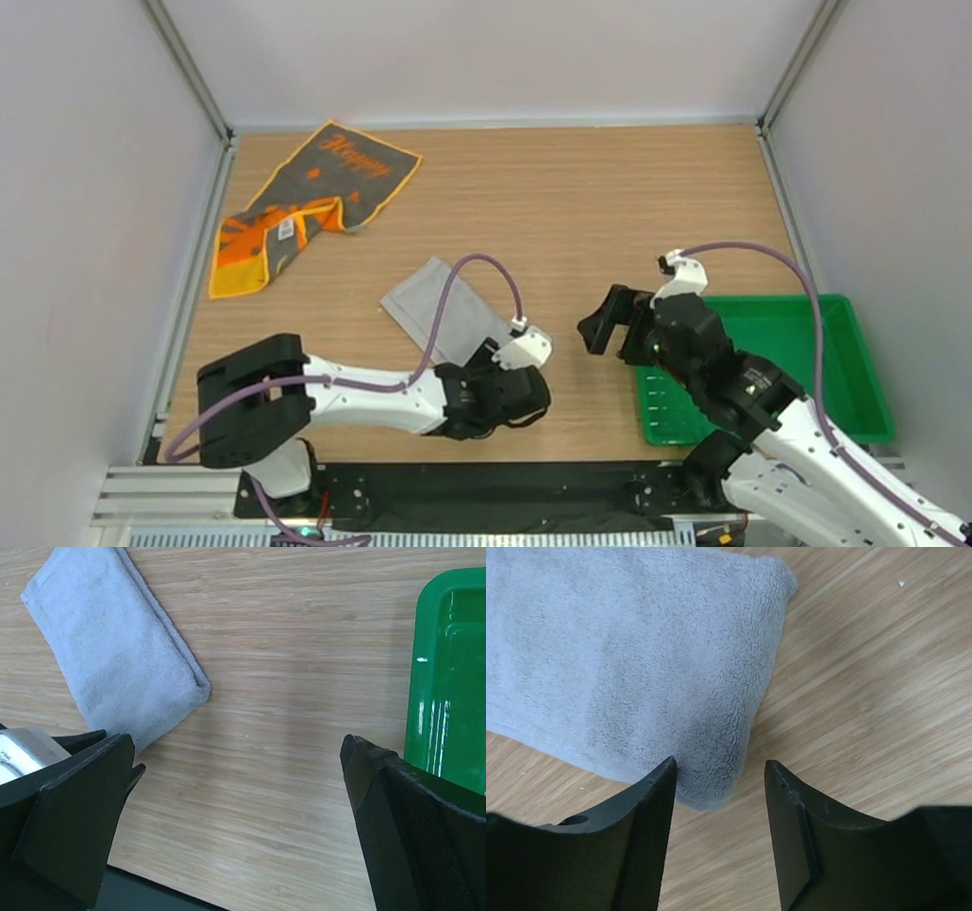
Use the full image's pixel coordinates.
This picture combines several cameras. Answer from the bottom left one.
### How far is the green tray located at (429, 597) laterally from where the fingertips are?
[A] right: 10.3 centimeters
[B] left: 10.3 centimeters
[A] right: 10.3 centimeters

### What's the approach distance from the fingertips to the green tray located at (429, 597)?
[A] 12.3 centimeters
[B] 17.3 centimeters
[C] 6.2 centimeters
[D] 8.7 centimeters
[D] 8.7 centimeters

